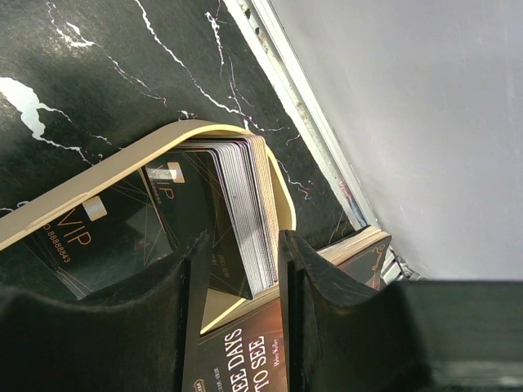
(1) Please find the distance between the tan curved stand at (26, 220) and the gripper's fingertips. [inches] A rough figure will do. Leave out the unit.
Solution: 3
